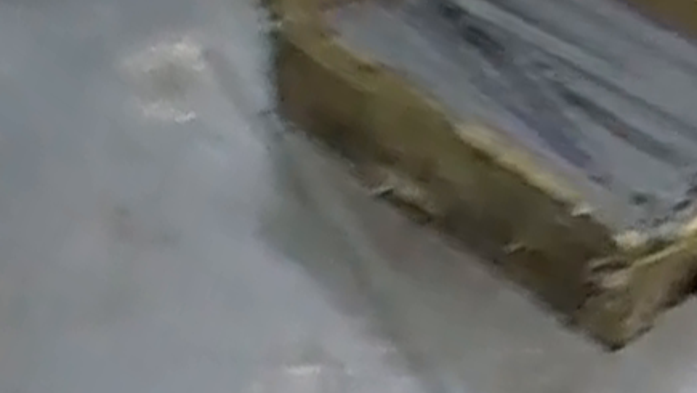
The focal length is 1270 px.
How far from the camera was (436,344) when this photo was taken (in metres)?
0.55

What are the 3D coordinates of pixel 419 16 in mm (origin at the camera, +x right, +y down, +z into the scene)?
(34, -87, 611)

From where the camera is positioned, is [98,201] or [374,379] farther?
[98,201]

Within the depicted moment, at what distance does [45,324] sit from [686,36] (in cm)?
32.7

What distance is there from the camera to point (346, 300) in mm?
557

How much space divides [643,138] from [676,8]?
0.10m

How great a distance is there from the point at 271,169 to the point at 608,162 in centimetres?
15.9

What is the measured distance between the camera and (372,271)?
0.57 m

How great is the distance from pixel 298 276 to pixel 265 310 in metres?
0.02

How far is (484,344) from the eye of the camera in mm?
548

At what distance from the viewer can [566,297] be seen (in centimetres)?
54.4

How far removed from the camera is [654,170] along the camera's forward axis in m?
0.56

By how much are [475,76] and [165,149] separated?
15.8 centimetres

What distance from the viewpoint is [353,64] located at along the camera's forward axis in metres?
0.57

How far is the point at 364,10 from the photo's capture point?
23.89 inches

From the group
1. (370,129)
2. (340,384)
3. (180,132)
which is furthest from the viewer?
(180,132)

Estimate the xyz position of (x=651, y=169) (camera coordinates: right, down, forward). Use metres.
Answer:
(0.136, -0.012, 0.560)

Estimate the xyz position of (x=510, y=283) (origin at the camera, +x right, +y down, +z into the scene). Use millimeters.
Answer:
(73, 39, 569)

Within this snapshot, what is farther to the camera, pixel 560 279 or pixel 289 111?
pixel 289 111

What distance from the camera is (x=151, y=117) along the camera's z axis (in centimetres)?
64.9

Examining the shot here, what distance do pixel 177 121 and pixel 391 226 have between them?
130mm

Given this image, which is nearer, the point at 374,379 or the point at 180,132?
the point at 374,379

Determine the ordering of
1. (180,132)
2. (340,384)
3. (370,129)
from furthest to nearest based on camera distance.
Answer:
(180,132) → (370,129) → (340,384)
